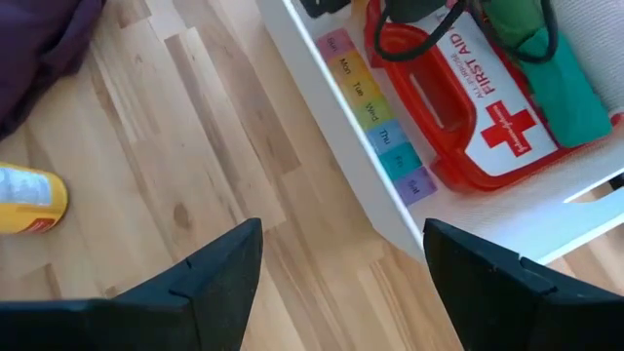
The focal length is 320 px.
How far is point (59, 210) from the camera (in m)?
0.359
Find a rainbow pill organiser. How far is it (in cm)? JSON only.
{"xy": [402, 162], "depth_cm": 36.1}
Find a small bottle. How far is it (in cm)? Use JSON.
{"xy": [33, 190], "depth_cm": 32.5}
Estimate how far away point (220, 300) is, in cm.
7.1
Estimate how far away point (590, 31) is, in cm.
29.4
